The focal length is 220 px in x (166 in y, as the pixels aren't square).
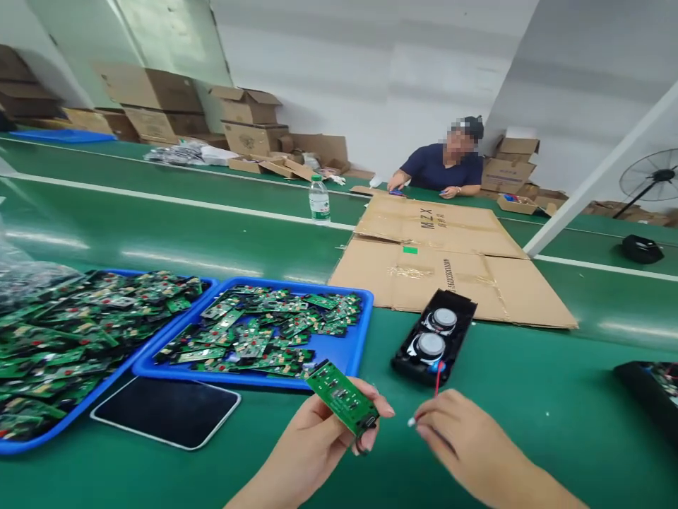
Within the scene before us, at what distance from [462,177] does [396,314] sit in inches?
52.59

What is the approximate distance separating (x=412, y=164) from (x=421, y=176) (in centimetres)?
11.4

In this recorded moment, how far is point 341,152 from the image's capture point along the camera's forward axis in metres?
3.078

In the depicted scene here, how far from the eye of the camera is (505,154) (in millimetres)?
2225

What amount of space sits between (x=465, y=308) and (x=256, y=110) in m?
3.497

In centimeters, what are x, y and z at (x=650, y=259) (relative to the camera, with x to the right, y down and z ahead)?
(144.0, 3.0, 70.9)

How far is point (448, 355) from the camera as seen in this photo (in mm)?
379

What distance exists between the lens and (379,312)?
20.19 inches

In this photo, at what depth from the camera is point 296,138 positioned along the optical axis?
10.054 ft

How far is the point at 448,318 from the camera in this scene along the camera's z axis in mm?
425

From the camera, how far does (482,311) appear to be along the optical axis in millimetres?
480

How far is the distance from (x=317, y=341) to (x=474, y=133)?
4.890 ft

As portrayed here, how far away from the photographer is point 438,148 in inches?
49.60

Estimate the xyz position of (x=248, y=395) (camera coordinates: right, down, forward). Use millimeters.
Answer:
(-134, 291, 400)

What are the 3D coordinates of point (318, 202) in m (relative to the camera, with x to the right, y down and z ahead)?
(-0.060, -0.233, 0.808)

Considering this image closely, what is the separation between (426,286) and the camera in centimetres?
57.2

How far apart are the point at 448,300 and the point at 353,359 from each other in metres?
0.240

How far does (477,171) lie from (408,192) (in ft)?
1.527
